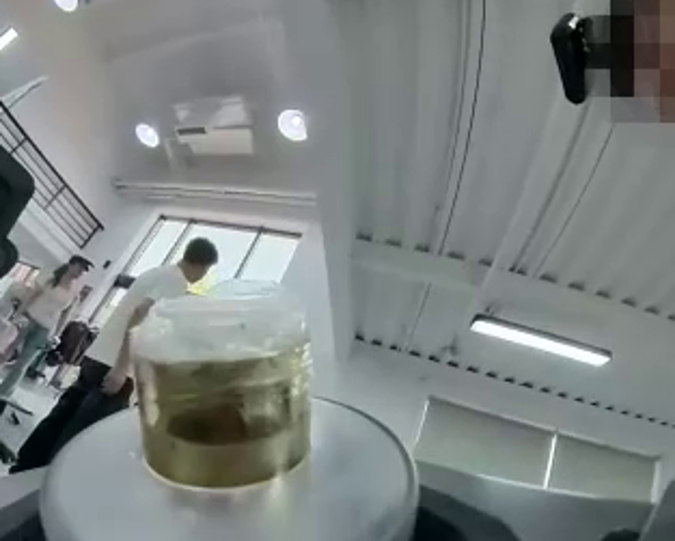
point <268, 46> camera range: 416 centimeters
viewer distance to point <447, 160>: 191 centimeters
point <1, 264> z distance from camera: 70 centimeters
measured depth of point <59, 151>: 435 centimeters
which farther point <406, 358> or point <134, 257>: Point <134, 257>
Distance (point <447, 160>, point <156, 46>): 530 centimeters
